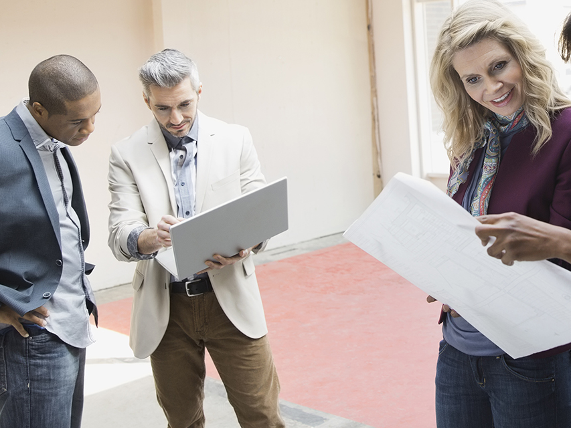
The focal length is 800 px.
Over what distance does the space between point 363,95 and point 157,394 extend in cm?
703

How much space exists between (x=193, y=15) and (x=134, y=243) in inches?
214

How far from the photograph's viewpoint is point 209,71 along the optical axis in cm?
768

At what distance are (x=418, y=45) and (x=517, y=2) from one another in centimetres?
128

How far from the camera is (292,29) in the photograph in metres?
8.33

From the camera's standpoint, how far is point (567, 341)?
4.67ft

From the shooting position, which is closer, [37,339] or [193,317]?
[37,339]

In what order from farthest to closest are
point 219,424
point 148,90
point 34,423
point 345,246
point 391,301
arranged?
point 345,246 → point 391,301 → point 219,424 → point 148,90 → point 34,423

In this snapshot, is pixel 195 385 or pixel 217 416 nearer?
pixel 195 385

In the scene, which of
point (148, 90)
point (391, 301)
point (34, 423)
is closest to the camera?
point (34, 423)

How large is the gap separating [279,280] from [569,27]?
560 centimetres

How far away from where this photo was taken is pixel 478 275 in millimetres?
1474

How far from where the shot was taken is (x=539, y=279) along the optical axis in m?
1.38

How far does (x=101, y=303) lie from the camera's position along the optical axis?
21.8ft

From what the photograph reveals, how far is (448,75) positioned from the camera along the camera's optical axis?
1.78 metres

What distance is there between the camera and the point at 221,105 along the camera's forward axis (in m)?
7.79

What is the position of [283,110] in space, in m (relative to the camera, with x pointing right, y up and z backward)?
(-0.02, 1.09, -8.32)

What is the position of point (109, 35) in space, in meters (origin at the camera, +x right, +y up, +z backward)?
(-1.51, 1.54, -6.95)

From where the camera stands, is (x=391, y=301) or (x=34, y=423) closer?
(x=34, y=423)

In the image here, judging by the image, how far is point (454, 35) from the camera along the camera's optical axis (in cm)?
171

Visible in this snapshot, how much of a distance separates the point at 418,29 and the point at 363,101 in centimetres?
103

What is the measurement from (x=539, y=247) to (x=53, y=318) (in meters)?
1.36

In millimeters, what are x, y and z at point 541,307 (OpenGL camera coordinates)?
(459, -169, -1411)
